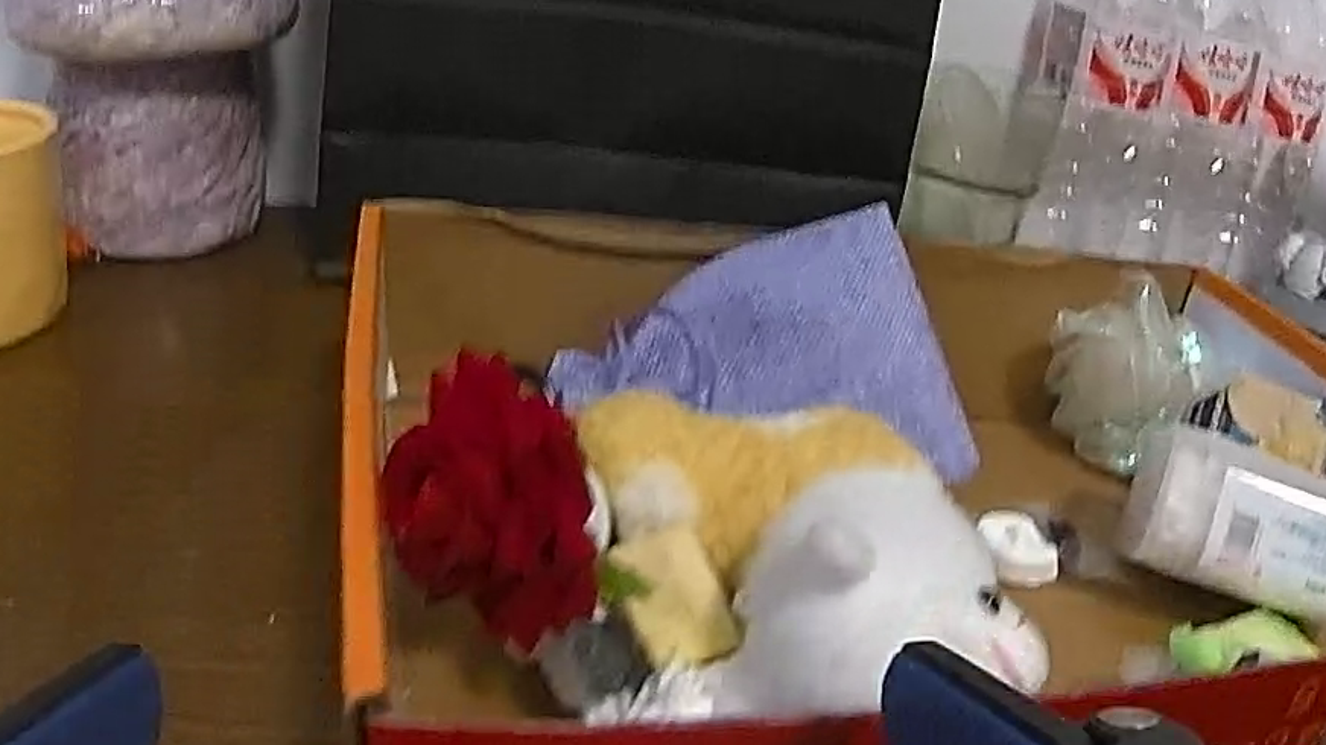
Tell me how far into the scene the rose at [482, 497] sits, measured from the camera.
Answer:
about 22.3 cm
Would you mind estimating how wide the rose at [482, 497] is?
Answer:
about 4.6 cm
